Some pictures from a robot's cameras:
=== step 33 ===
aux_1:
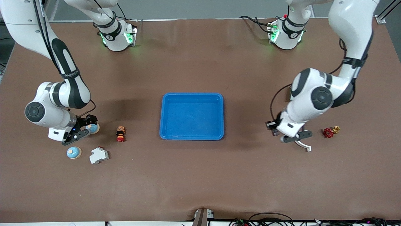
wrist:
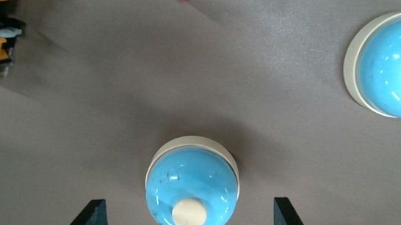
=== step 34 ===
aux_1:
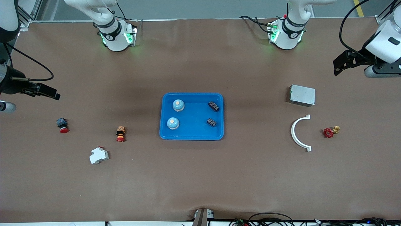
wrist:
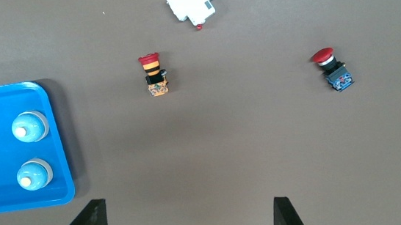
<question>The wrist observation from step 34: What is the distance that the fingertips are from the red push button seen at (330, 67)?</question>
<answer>42.9 cm.</answer>
